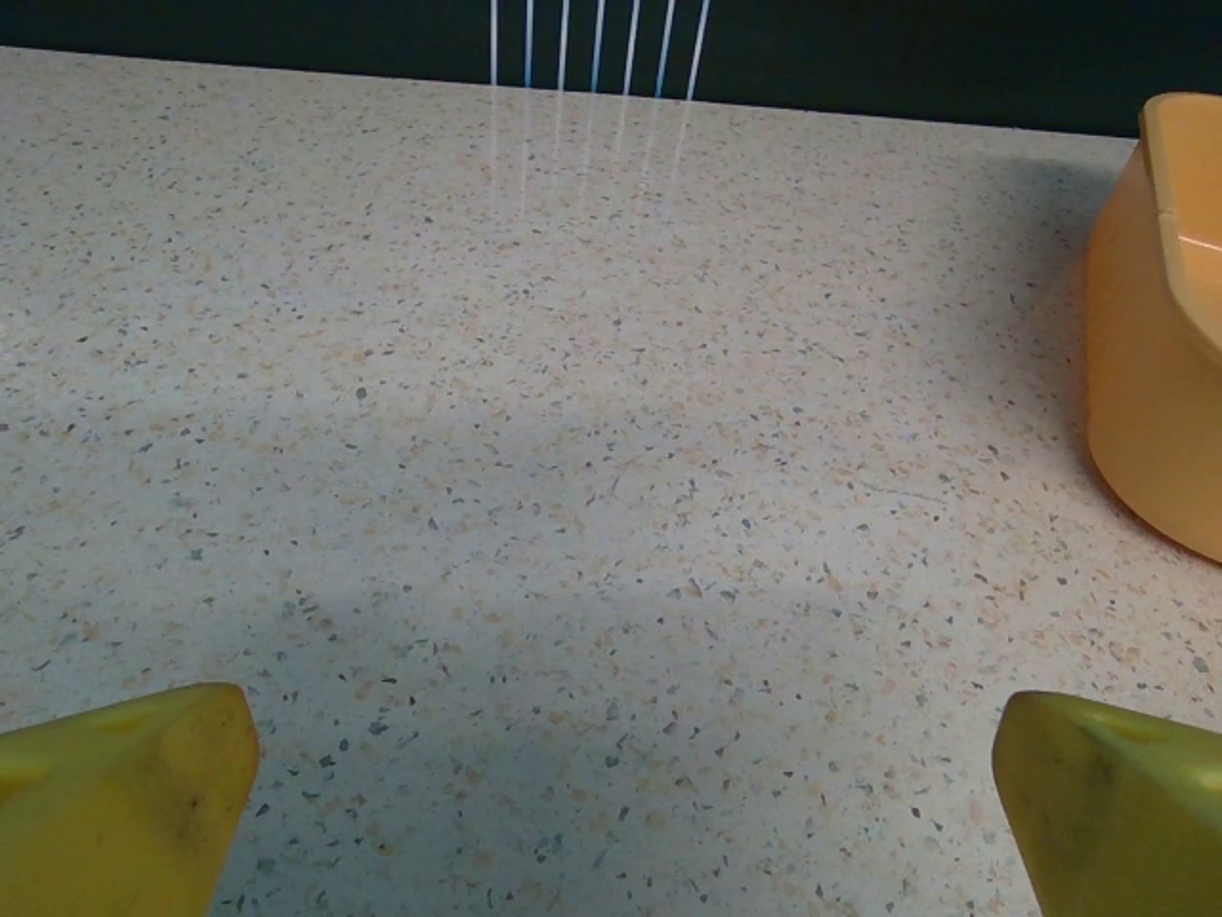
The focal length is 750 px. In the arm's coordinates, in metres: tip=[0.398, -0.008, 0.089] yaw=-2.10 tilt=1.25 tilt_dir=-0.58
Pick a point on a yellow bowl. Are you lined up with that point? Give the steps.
Yellow bowl: at (1156, 239)
Where the gripper would land if lowered straight down: (571, 895)
Offset right in the image ~ 0.171 m
Offset up in the image ~ 0.172 m
Image right, in the arm's axes = (cos(yaw), sin(yaw)) = (cos(-2.10), sin(-2.10)) = (-0.505, -0.863)
Image up, in the arm's axes = (-sin(yaw), cos(yaw)) = (0.863, -0.505)
Move = offset right * image right + offset up * image up = 0.171 * (-0.505, -0.863) + 0.172 * (0.863, -0.505) = (0.062, -0.234) m
Goal = tip + move = (0.398, -0.008) + (0.062, -0.234) = (0.460, -0.242) m
Distance to move = sqrt(0.062**2 + (-0.234)**2) = 0.242 m
Lined up (within 0.02 m)? 0.242 >= 0.02, so no
